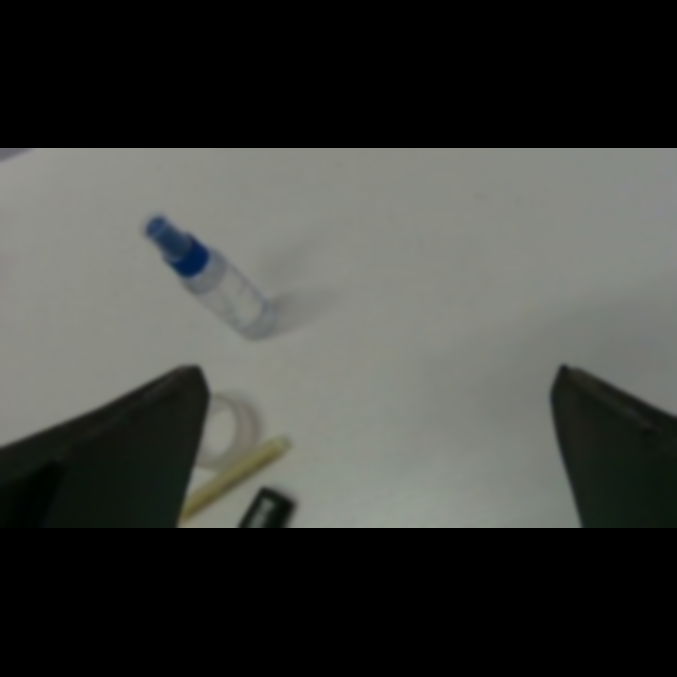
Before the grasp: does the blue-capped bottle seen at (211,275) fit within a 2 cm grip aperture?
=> No
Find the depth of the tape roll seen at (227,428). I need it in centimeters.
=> 39.3 cm
